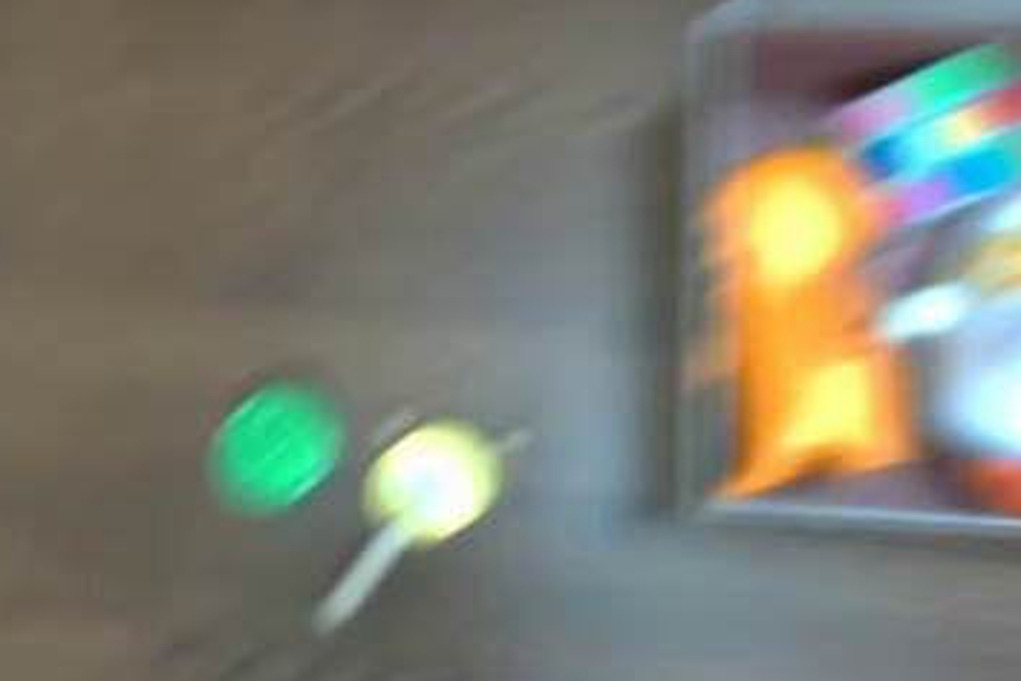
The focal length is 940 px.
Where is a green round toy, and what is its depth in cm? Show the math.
Position in the image: (275, 454)
Edge pixels: (223, 500), (325, 398)
Apparent span = √((325 - 223)² + (500 - 398)²) = 144 px
Physical span ≈ 7.0 cm
Distance = focal length · physical span / apparent span = 940 · 7.0 / 144 = 45.7 cm
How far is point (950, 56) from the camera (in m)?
0.371
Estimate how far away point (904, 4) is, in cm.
34.1
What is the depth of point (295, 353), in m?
0.454
